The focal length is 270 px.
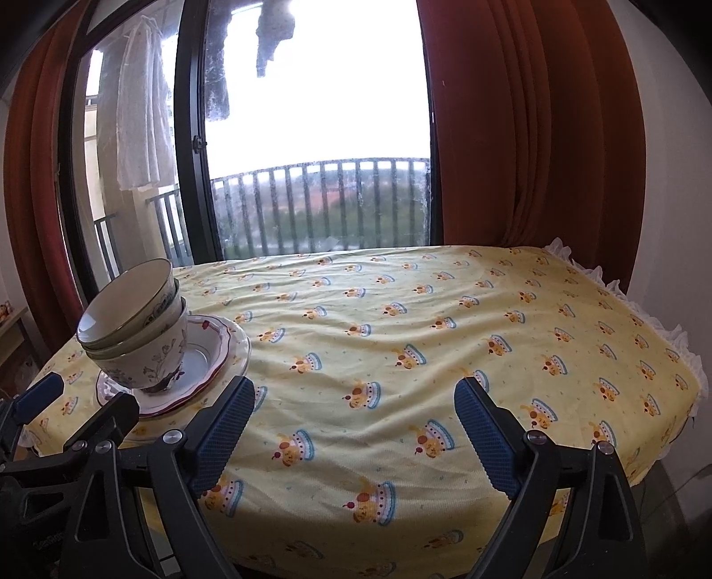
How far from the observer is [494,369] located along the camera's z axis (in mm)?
269

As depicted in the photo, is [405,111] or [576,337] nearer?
[576,337]

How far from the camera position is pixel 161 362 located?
194 millimetres

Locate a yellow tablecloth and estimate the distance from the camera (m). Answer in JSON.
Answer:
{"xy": [400, 311], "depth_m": 0.392}

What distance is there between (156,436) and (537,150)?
0.80 metres

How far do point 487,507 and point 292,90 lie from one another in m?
0.95

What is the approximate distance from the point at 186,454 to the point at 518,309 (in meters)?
0.43

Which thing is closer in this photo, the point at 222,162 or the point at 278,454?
the point at 278,454

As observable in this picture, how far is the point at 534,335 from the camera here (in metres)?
0.31

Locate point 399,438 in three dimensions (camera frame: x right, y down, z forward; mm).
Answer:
(38, 112, 209)

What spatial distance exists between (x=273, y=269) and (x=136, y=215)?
90.13 inches

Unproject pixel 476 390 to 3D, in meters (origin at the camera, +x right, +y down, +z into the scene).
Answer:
(0.048, 0.033, 0.095)

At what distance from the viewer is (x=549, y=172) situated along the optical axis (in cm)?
49.9

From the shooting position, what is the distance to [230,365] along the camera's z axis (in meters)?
0.23

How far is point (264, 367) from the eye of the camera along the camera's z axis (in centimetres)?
29.6

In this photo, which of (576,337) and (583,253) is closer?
(576,337)

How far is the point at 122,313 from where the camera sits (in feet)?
0.71

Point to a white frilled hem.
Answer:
(668, 338)

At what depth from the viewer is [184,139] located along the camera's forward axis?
597 mm
